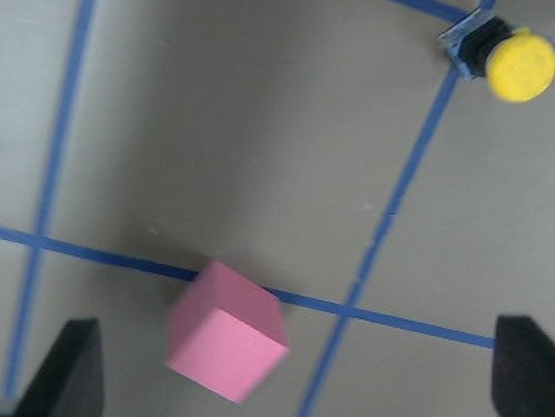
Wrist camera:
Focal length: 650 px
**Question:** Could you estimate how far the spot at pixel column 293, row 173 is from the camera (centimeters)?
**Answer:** Somewhere near 46.0 centimeters.

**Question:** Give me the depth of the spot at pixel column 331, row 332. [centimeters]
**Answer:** Around 53.1 centimeters.

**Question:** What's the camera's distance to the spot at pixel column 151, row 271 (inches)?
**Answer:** Roughly 19.1 inches.

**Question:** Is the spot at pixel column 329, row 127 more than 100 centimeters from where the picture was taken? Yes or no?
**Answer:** no

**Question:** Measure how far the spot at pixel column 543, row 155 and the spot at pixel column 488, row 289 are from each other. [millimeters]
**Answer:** They're about 117 millimeters apart.

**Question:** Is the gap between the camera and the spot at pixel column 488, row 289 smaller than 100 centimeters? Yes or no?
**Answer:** yes

